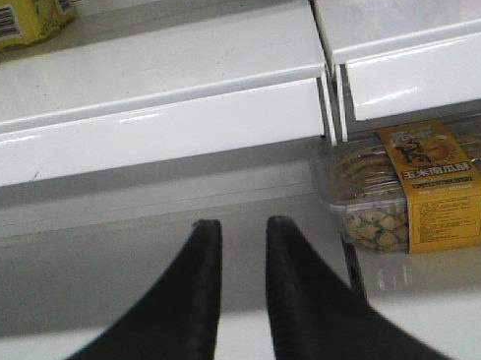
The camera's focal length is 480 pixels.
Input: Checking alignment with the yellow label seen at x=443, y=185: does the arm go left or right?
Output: Hmm, right.
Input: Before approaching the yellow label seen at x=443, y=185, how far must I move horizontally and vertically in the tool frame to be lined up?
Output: You'd move 8in to the right and 6in down.
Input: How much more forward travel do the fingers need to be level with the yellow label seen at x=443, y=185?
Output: It's 12in.
